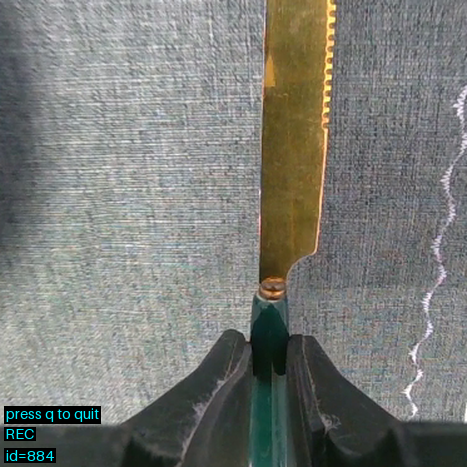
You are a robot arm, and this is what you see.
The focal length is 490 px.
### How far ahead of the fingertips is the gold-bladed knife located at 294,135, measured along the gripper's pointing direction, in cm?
Around 2.1cm to go.

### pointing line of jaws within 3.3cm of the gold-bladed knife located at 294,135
no

